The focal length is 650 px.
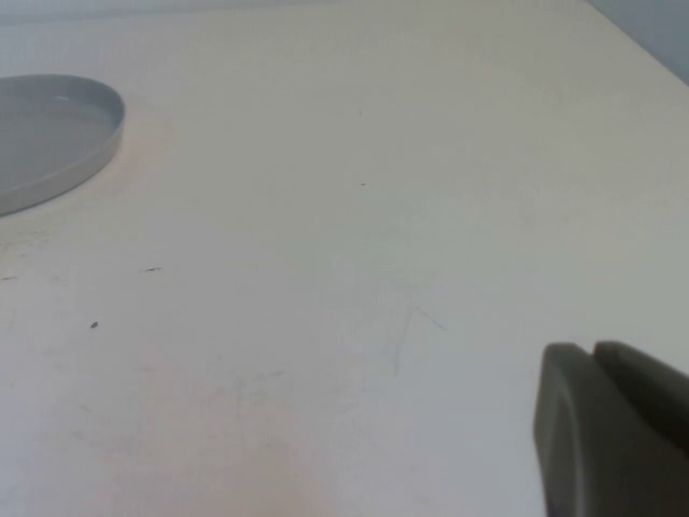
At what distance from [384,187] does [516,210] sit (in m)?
0.086

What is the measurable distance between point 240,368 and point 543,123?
1.034ft

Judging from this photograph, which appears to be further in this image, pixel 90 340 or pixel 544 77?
pixel 544 77

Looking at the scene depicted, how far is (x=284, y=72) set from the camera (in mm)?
580

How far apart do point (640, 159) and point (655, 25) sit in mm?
277

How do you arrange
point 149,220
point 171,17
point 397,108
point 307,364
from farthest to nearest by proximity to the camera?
point 171,17 > point 397,108 > point 149,220 > point 307,364

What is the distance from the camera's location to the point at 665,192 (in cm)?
42.6

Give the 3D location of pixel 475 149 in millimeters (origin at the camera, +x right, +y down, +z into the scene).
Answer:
(96, -89, 472)

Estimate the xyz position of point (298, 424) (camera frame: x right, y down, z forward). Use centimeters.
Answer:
(-2.0, 6.8, 29.2)

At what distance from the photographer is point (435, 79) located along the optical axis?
56.3cm

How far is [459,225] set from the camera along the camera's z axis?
0.403 metres

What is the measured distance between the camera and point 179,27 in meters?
0.670

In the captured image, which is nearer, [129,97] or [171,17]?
[129,97]

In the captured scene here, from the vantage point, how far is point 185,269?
1.234 ft

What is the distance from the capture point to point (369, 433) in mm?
288

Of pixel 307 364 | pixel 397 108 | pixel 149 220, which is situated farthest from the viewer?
pixel 397 108

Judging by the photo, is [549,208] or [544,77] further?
[544,77]

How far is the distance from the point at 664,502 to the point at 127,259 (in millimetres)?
356

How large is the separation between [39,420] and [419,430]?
171 millimetres

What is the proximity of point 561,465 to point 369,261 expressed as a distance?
0.991ft

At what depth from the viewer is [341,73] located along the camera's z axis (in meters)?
0.575

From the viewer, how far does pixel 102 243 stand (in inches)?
15.61

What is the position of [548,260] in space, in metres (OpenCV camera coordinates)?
(0.118, -0.007, 0.376)
